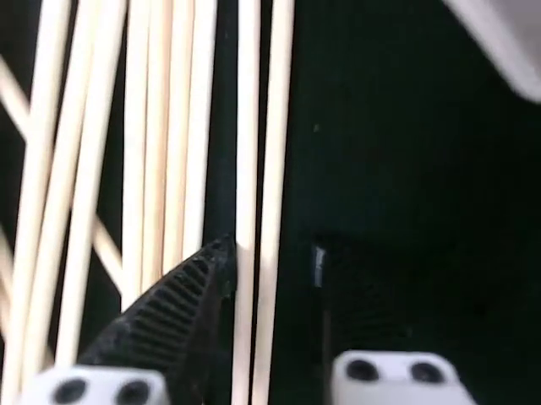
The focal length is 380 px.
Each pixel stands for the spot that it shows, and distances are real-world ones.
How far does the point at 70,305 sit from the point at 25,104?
72 millimetres

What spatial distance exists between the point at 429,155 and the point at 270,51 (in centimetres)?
6.2

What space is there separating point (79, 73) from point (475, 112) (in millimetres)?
127

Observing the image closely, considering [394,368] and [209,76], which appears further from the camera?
[209,76]

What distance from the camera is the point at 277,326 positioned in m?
0.14

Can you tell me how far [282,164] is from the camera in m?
0.13

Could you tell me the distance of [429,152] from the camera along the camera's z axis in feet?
0.41

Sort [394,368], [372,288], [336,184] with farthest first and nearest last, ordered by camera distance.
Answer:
[336,184]
[372,288]
[394,368]

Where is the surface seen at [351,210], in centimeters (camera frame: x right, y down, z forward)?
(2.9, 0.5, 13.1)

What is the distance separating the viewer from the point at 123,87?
0.418 ft

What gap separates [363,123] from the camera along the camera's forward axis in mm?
124

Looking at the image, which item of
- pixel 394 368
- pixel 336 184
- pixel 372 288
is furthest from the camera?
pixel 336 184

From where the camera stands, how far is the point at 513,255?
13.5 centimetres

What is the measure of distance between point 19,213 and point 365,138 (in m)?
0.12

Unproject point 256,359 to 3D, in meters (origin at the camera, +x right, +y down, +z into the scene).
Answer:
(-0.003, 0.061, 0.144)

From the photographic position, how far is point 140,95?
4.88 inches

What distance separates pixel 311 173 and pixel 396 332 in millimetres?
57

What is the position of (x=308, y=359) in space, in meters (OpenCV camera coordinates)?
(0.016, 0.062, 0.146)

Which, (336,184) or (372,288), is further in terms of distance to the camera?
(336,184)

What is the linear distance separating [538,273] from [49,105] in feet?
0.58

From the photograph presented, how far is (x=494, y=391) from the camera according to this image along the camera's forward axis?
0.15m

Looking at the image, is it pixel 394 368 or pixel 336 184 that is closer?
pixel 394 368

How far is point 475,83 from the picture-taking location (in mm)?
121
